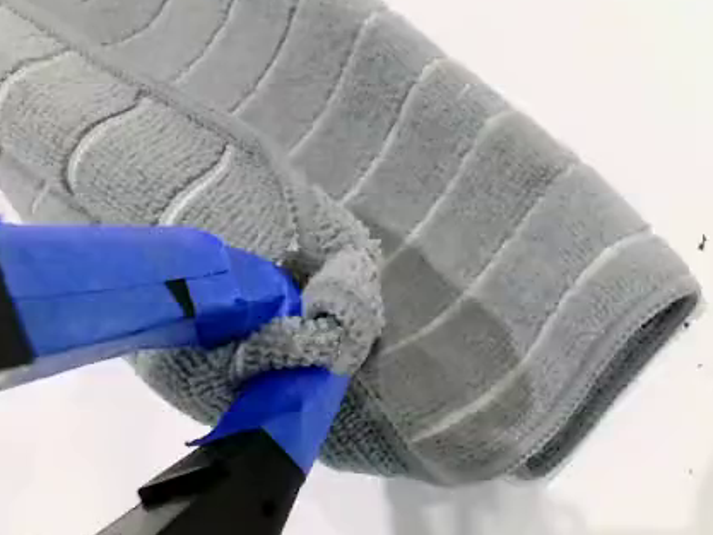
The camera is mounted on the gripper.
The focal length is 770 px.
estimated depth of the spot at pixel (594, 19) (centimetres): 19.4
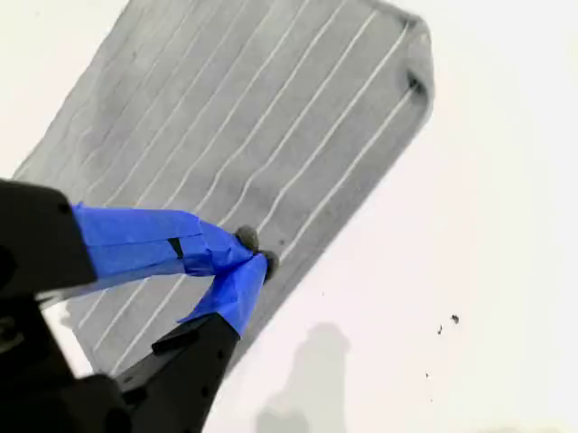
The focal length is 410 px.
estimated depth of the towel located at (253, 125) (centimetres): 25.2
